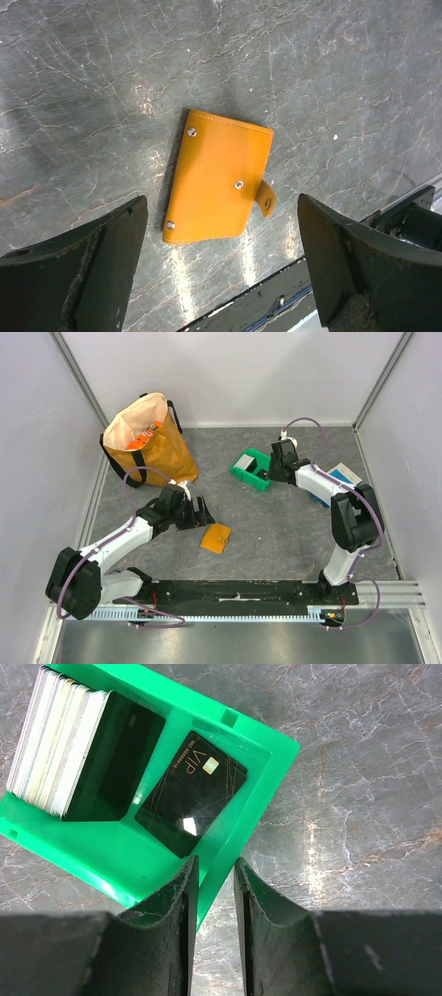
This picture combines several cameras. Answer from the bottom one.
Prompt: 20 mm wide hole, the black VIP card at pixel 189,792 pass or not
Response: no

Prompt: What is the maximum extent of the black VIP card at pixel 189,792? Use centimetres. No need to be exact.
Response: 8 cm

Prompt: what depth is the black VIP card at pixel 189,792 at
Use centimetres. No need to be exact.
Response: 20 cm

